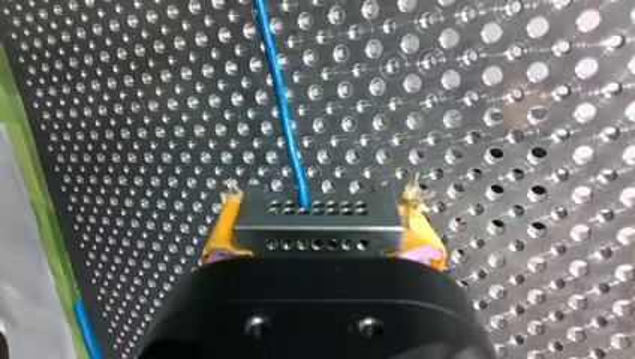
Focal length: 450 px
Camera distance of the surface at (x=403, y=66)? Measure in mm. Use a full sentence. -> The estimated depth of the surface at (x=403, y=66) from the camera is 240 mm.
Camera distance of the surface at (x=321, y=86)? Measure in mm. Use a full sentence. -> The estimated depth of the surface at (x=321, y=86) from the camera is 267 mm.
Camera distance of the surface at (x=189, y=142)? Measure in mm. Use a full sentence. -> The estimated depth of the surface at (x=189, y=142) from the camera is 334 mm.
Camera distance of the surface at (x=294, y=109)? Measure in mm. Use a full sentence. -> The estimated depth of the surface at (x=294, y=109) from the camera is 281 mm.
